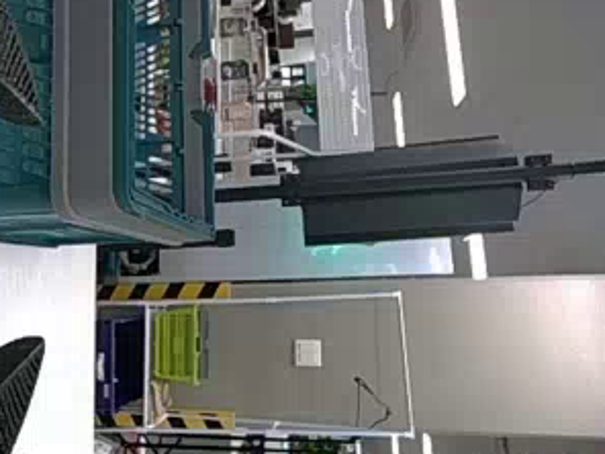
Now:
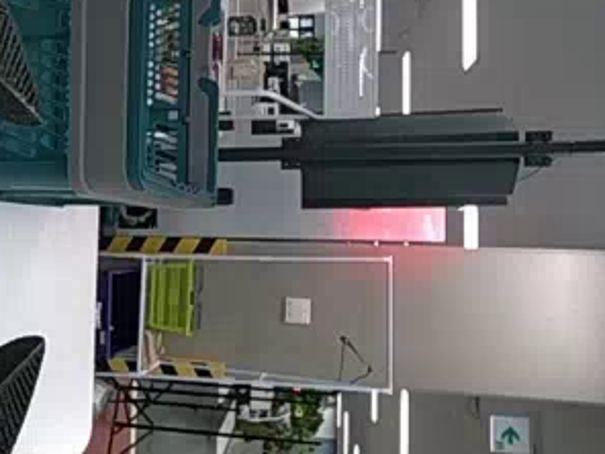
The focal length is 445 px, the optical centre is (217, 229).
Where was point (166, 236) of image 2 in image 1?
[169, 282]
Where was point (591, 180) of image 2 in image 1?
[595, 205]
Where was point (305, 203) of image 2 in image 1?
[308, 240]
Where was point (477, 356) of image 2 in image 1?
[500, 393]
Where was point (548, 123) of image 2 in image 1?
[545, 149]
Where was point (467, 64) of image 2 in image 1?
[457, 99]
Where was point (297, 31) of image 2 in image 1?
[289, 80]
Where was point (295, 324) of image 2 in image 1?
[306, 367]
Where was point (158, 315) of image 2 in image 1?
[164, 365]
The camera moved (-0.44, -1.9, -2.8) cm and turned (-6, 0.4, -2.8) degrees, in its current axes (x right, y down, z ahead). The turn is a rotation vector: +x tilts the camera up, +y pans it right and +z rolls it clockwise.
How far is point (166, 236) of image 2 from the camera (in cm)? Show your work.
Same point in image 1: (169, 282)
Lens distortion: small
Corrected for the turn = (169, 282) rotated by (6, -0.4, 2.8) degrees = (165, 233)
Parallax in y = 233 − 236 = -3 px, too small to triangulate
Depth by eye ≈ 240.3 cm
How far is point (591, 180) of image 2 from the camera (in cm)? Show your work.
Same point in image 1: (595, 205)
Lens distortion: small
Corrected for the turn = (595, 205) rotated by (6, -0.4, 2.8) degrees = (595, 177)
Parallax in x = 595 − 591 = 4 px, too small to triangulate
Depth by eye ≈ 237.5 cm
